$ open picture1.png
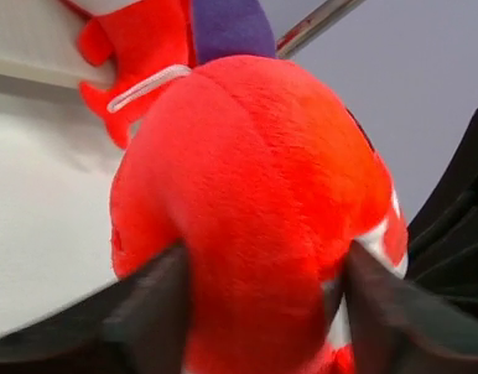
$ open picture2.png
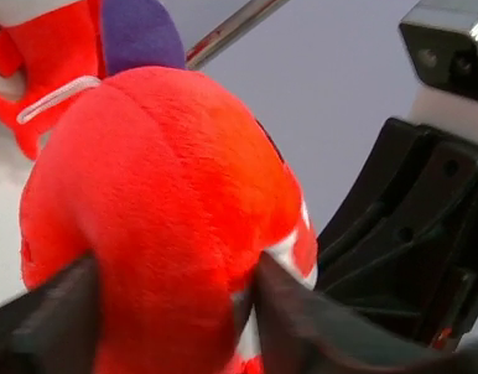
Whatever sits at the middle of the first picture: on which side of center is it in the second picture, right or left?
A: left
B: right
A
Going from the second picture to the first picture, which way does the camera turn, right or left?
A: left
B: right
A
